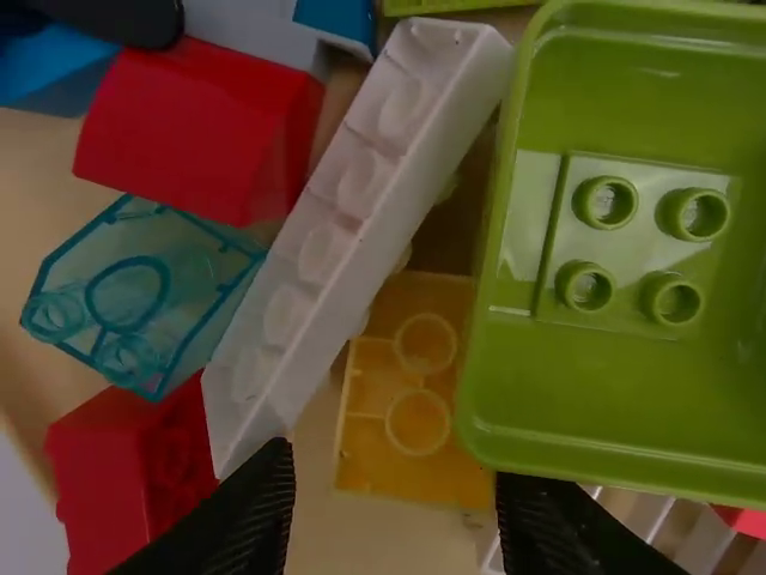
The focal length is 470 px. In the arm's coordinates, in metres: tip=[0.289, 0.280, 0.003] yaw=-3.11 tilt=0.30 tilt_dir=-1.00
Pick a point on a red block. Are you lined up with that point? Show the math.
Red block: pixel (200, 128)
Going straight down, the gripper lands at: (395, 461)
Error right in the picture ≈ -0.034 m
Error up in the picture ≈ 0.065 m
Picture right, in the arm's axes = (cos(yaw), sin(yaw)) = (cos(-3.11), sin(-3.11)) = (-1.000, -0.032)
Picture up, in the arm's axes = (-sin(yaw), cos(yaw)) = (0.032, -1.000)
Move = error right · picture right + error up · picture up = -0.034 · (-1.000, -0.032) + 0.065 · (0.032, -1.000) = (0.036, -0.064) m
Target = tip + move = (0.289, 0.280) + (0.036, -0.064) = (0.325, 0.216) m
Length of the move = √(0.036² + (-0.064)²) = 0.073 m
Lined up (within 0.02 m)? 0.073 ≥ 0.02, so no
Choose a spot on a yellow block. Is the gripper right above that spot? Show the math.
Yellow block: pixel (400, 452)
Going straight down, the gripper lands at: (395, 461)
Error right in the picture ≈ 0.001 m
Error up in the picture ≈ 0.002 m
Picture right, in the arm's axes = (cos(yaw), sin(yaw)) = (cos(-3.11), sin(-3.11)) = (-1.000, -0.032)
Picture up, in the arm's axes = (-sin(yaw), cos(yaw)) = (0.032, -1.000)
Move = error right · picture right + error up · picture up = 0.001 · (-1.000, -0.032) + 0.002 · (0.032, -1.000) = (-0.001, -0.002) m
Target = tip + move = (0.289, 0.280) + (-0.001, -0.002) = (0.288, 0.278) m
Length of the move = √((-0.001)² + (-0.002)²) = 0.002 m
Lined up (within 0.02 m)? 0.002 < 0.02, so yes
